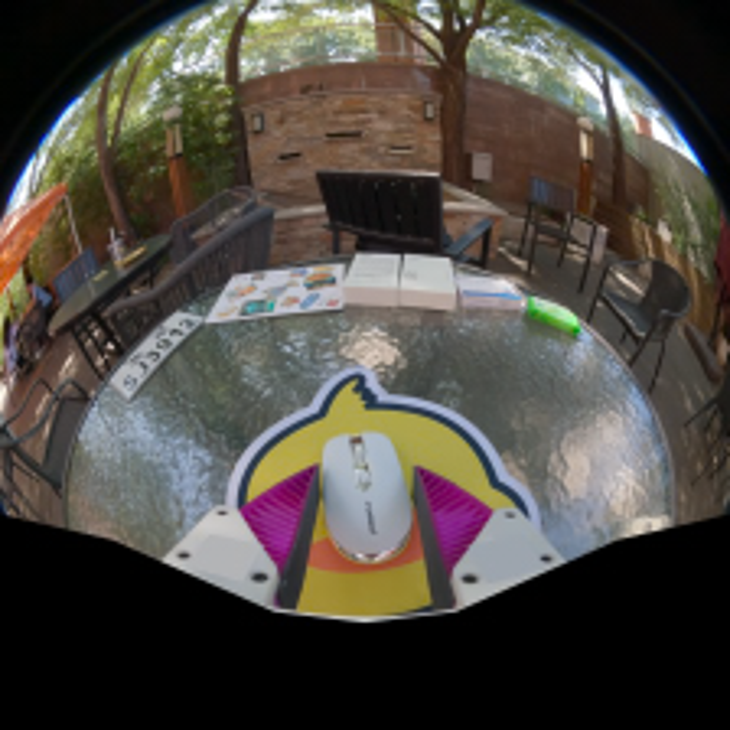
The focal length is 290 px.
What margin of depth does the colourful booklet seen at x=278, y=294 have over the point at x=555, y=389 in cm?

Approx. 15.0 cm.

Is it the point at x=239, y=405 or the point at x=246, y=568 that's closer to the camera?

The point at x=246, y=568.

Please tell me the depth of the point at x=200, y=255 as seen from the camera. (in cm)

Approx. 52.8 cm.

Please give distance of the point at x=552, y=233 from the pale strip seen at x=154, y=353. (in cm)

Approx. 253.8 cm.

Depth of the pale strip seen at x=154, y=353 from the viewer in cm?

Approx. 32.5 cm.

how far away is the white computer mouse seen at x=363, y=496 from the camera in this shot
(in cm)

Approx. 17.2 cm.

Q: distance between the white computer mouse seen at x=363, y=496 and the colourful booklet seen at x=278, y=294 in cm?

Approx. 33.5 cm.

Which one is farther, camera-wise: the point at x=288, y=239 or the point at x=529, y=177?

The point at x=529, y=177.

